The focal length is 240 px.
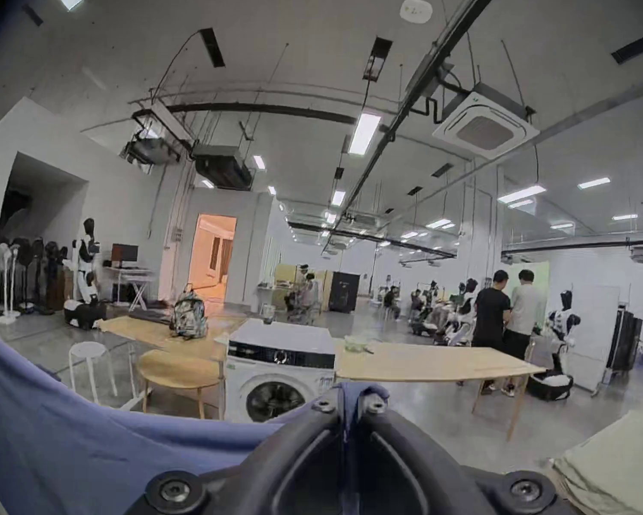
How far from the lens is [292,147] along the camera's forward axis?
7.380 m

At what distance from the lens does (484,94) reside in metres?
1.829

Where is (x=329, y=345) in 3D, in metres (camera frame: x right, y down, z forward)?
(0.041, 0.513, 1.365)

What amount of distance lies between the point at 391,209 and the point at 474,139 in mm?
6814

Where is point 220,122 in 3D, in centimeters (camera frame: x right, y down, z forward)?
(-292.2, -385.2, 599.3)

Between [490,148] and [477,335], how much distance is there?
2546 millimetres

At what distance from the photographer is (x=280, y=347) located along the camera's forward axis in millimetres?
1204

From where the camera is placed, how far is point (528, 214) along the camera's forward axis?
645.5 cm

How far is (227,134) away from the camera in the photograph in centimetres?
657.9

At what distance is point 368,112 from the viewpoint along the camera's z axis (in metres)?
2.939

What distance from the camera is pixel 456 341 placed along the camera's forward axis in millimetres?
3512

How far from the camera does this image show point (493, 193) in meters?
5.696

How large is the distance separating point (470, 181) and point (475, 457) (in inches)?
269.68

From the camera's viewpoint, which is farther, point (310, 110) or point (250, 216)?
point (250, 216)

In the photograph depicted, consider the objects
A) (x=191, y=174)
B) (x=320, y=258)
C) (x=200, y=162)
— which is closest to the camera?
(x=200, y=162)

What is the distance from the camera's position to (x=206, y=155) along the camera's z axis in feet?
15.325

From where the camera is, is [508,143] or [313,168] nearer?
[508,143]

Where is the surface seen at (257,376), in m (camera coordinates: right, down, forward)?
(-0.355, 0.618, 1.168)

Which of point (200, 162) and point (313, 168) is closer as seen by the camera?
point (200, 162)

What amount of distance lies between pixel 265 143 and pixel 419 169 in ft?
16.503

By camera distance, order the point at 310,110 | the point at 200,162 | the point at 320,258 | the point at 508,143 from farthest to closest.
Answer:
the point at 320,258
the point at 200,162
the point at 310,110
the point at 508,143

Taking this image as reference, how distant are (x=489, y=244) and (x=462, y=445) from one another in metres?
5.772

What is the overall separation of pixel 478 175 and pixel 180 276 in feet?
28.379
